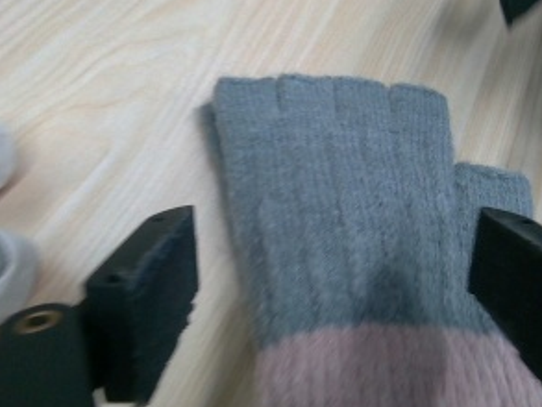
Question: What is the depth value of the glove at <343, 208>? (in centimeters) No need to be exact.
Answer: The glove at <343, 208> sits about 14 centimeters away.

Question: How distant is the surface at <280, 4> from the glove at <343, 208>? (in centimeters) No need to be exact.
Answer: Somewhere around 12 centimeters.

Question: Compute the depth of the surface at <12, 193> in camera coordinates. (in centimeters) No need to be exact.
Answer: 15 centimeters.

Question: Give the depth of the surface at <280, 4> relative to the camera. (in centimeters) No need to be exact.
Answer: The surface at <280, 4> sits about 20 centimeters away.

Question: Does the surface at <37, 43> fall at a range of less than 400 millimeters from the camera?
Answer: Yep.

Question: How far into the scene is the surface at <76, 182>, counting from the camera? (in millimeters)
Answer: Somewhere near 150 millimeters.

